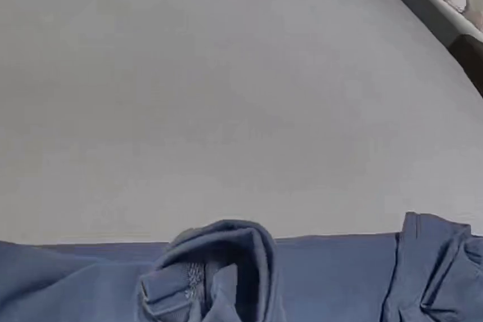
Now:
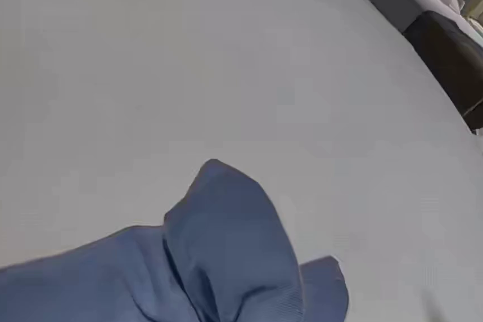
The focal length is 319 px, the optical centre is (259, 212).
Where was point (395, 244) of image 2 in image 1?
[477, 223]
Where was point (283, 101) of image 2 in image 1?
[389, 100]
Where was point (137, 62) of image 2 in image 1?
[280, 48]
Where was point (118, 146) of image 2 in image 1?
[289, 111]
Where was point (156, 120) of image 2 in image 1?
[310, 97]
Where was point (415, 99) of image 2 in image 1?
[472, 114]
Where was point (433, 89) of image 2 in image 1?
out of view
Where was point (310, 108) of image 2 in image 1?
[407, 109]
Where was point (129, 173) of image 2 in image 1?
[302, 133]
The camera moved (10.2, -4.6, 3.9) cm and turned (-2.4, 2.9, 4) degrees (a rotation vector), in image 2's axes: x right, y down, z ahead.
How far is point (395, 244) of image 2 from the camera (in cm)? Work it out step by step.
Match in image 1: (477, 223)
Lens distortion: too large to triangulate
Estimated depth: about 27.6 cm
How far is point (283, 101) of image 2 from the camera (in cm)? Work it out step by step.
Match in image 1: (389, 100)
Lens distortion: too large to triangulate
Estimated depth: about 30.3 cm
